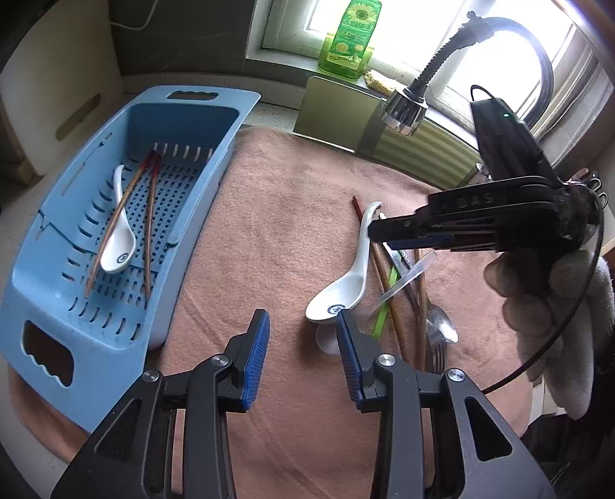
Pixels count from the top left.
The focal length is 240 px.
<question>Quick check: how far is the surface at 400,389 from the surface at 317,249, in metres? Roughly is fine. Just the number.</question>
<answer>0.17</answer>
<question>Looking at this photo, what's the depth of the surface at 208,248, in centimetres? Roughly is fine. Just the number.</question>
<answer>20</answer>
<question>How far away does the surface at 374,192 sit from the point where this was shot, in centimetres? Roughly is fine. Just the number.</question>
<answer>28</answer>
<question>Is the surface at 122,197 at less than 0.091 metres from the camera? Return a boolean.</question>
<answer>false</answer>
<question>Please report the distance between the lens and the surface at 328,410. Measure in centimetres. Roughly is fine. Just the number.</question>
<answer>16</answer>
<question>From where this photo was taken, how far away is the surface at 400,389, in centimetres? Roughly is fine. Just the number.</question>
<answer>6</answer>
